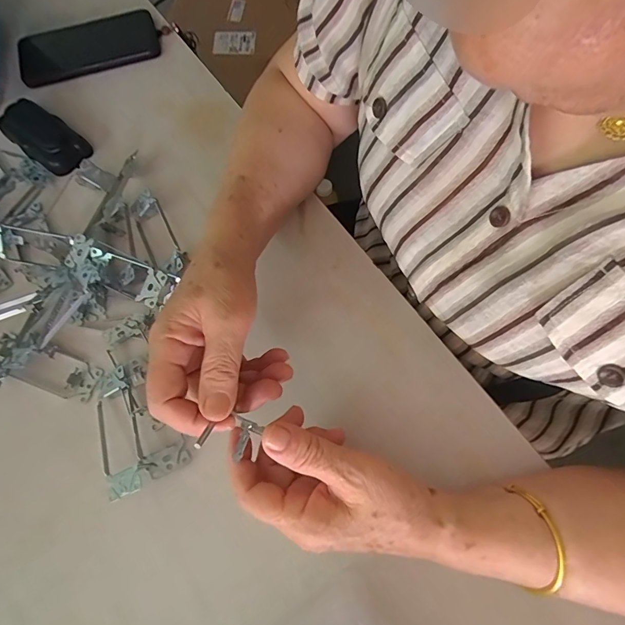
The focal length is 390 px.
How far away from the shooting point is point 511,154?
22.4cm

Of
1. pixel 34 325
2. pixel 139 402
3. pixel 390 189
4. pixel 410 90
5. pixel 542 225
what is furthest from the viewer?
pixel 34 325

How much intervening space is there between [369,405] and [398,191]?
181mm

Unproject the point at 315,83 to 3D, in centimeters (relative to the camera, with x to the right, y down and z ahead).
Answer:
(0.2, -20.7, 35.6)

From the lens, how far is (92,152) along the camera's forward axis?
437mm

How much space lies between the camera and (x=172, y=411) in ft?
0.806

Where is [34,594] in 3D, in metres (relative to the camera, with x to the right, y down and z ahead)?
(-0.217, 0.220, 0.306)

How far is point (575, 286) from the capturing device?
0.688 feet

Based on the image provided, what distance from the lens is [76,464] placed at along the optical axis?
1.114 ft

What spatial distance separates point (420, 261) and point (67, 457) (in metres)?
0.340

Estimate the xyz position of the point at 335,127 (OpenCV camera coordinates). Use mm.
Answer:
(24, -190, 406)

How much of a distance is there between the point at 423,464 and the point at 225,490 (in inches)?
6.54

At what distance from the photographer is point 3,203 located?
420mm

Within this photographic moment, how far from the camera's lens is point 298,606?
0.300 meters

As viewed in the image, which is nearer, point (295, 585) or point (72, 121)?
point (295, 585)

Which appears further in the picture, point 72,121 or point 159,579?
point 72,121

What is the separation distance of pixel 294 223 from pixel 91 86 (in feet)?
1.090

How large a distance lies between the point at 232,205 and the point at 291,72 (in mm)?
158

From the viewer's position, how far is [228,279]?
0.268 meters

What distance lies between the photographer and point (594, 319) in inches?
8.23

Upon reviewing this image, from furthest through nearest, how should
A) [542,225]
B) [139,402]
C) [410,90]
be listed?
1. [139,402]
2. [410,90]
3. [542,225]

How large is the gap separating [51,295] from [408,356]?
1.120 feet

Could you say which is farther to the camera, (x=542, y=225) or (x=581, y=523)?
(x=581, y=523)
